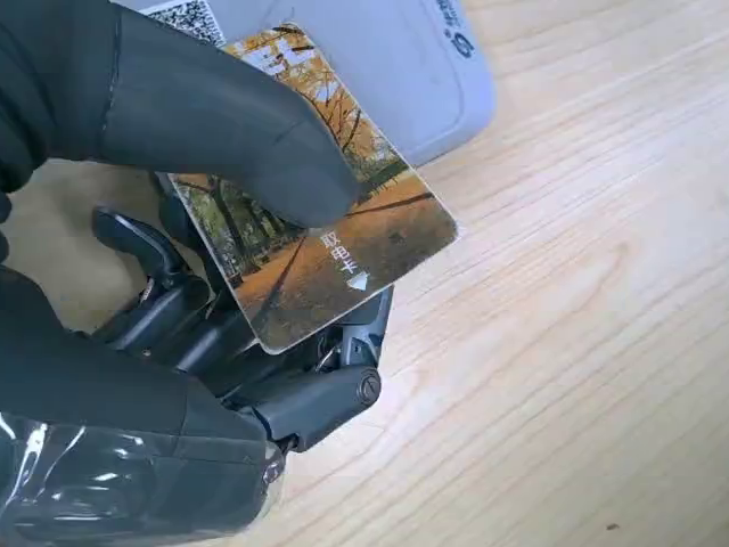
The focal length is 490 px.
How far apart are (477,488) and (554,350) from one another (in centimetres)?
7.0

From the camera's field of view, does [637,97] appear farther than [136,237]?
Yes

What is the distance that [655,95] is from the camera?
0.254 meters

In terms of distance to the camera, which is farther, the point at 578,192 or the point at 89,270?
the point at 578,192

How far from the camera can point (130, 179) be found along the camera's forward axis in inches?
6.43

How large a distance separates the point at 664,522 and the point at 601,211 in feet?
0.530

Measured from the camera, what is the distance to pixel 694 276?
0.871ft

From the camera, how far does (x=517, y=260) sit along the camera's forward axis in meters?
0.218

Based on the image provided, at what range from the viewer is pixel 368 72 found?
18.1 cm

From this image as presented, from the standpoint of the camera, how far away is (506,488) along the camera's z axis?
0.699ft

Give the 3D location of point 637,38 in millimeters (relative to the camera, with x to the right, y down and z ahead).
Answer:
(135, -117, 249)

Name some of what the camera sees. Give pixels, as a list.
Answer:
- card [338,228]

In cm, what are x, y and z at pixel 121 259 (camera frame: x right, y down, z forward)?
(-8.2, -0.5, 16.3)

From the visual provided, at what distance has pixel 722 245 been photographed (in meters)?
0.275

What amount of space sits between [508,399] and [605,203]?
0.106 metres

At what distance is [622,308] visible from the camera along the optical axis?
244 mm

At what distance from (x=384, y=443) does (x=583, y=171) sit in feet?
0.506
